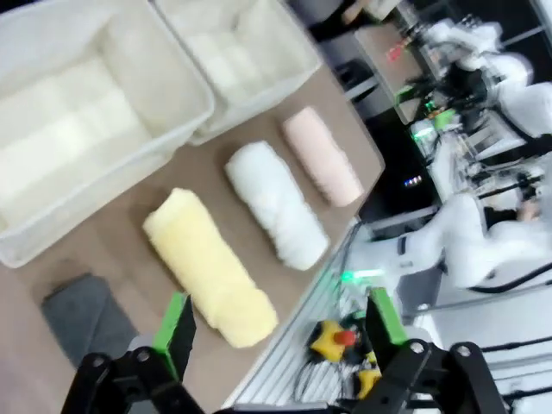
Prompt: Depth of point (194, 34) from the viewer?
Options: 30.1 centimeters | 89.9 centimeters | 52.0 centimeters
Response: 52.0 centimeters

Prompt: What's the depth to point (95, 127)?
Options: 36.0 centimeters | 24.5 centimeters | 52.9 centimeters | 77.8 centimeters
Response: 36.0 centimeters

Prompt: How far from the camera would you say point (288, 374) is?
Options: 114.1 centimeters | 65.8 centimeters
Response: 65.8 centimeters

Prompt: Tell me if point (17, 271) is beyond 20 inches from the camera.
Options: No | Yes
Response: No

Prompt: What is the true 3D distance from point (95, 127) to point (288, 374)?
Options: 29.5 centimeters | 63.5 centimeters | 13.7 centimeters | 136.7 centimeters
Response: 63.5 centimeters

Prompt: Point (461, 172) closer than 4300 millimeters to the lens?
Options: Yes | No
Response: Yes

